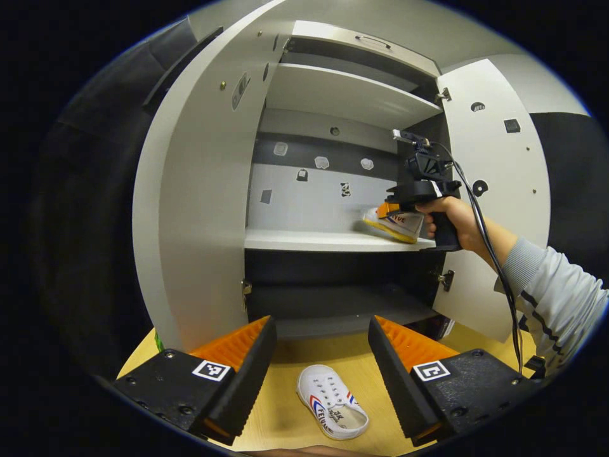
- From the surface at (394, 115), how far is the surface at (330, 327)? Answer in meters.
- Around 0.670m, point to point.
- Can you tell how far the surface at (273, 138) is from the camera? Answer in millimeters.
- About 552mm.
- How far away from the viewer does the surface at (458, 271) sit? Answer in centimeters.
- The depth is 33.7cm.
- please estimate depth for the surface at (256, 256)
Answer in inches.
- I'd estimate 21.7in.
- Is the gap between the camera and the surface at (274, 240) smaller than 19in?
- Yes.
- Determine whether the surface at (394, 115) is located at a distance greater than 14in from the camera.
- Yes.
